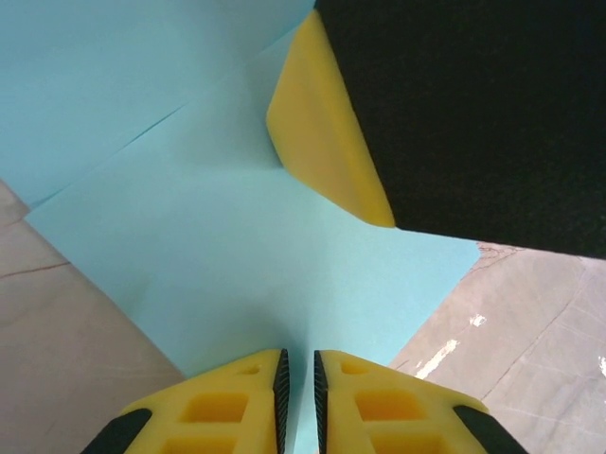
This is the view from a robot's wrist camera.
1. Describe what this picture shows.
Yellow gripper fingers reach over light blue sheets of paper on a pale marbled surface, with a yellow and black object at the upper right.
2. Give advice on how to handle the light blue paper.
Grip it gently by an edge so it doesn't crease or tear.
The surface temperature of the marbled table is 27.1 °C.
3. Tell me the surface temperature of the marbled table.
The marbled table's surface temperature is 27.1 °C.
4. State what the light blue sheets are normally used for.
Writing, drawing or crafts
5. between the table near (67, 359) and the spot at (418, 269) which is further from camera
the spot at (418, 269)
